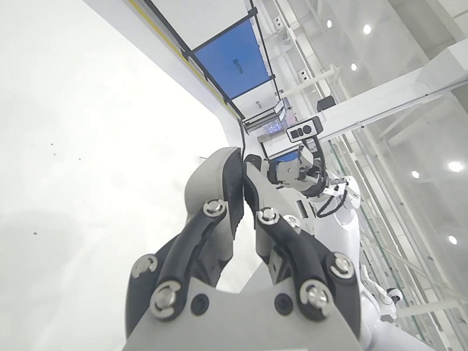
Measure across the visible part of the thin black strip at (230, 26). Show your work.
Real size ~ 88.3 cm
Edges: (194, 53), (256, 9)
Size in the image = sqrt((256 - 194)**2 + (53 - 9)**2) = 76 px
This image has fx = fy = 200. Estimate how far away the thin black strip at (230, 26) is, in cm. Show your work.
Depth = focal length * real size / size in the image = 200 * 88.3 / 76 = 232.4 cm
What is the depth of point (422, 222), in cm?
455.1
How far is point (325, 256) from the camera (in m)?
0.075
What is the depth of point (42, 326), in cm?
14.8
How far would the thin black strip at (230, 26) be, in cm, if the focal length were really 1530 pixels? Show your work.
Depth = focal length * real size / size in the image = 1530 * 88.3 / 76 = 1777.6 cm
